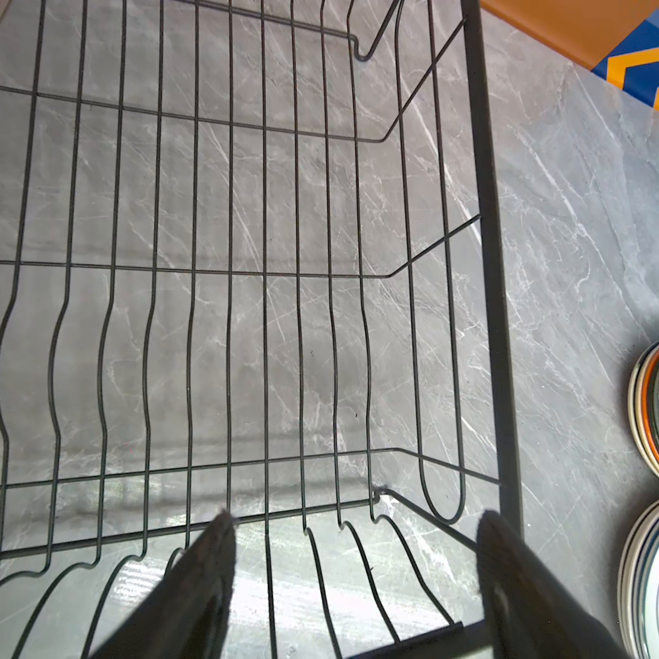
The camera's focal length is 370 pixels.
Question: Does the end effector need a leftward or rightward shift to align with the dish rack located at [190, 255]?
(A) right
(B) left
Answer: (B)

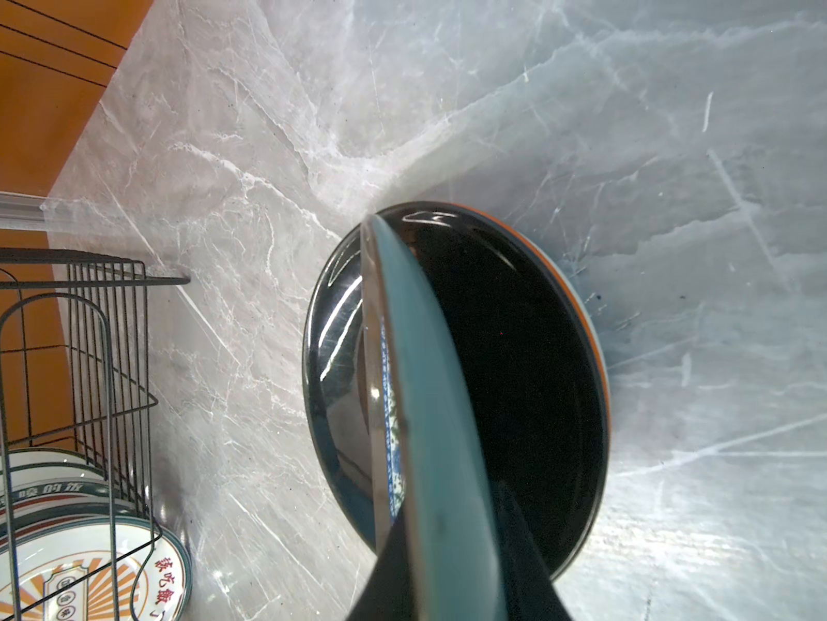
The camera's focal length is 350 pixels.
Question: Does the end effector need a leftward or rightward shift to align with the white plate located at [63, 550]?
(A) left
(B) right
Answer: (A)

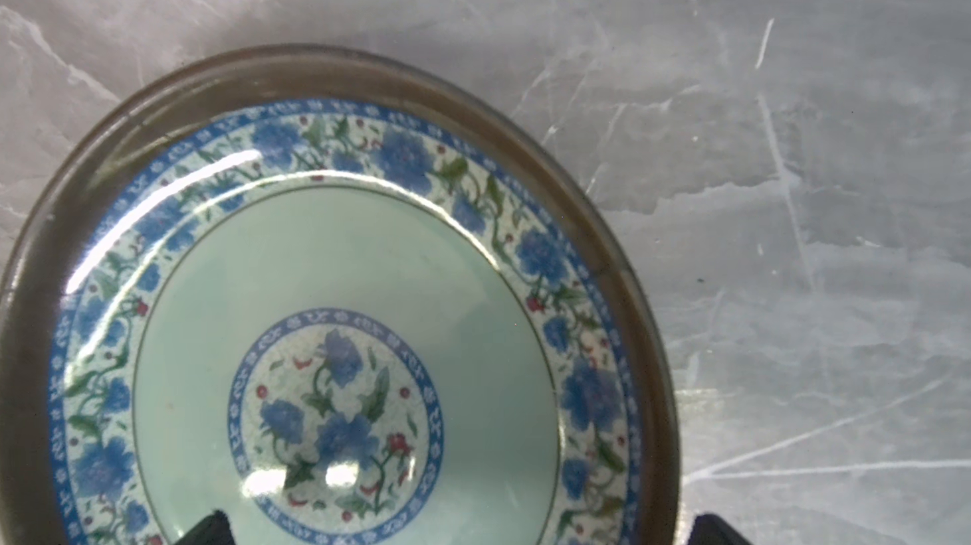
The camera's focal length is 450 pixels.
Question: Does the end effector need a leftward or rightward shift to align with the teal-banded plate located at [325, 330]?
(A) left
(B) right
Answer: (A)

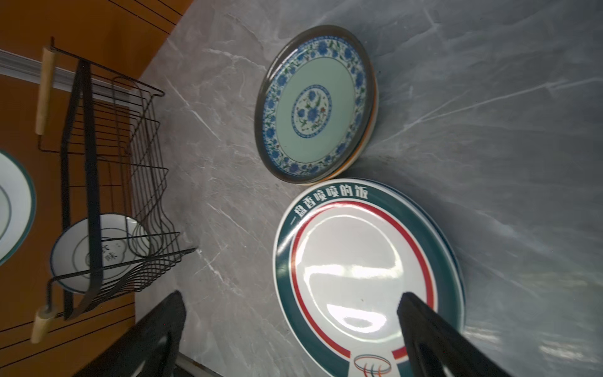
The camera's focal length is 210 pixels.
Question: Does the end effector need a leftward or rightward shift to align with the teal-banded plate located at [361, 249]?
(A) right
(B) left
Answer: (A)

